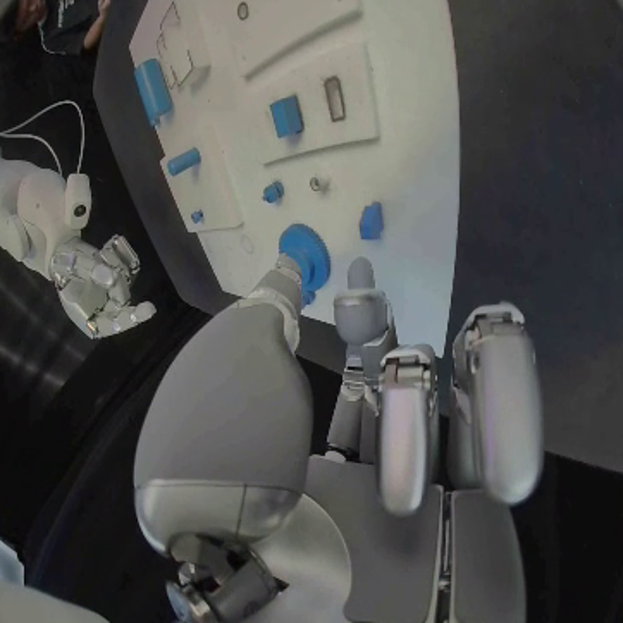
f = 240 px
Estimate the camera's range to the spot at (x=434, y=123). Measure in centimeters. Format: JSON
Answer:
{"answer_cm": 11.5}
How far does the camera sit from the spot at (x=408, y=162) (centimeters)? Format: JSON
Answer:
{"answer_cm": 13.9}
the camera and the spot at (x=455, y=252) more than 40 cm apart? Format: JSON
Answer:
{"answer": false}
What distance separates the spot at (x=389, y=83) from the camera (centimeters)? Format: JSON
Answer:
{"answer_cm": 11.7}
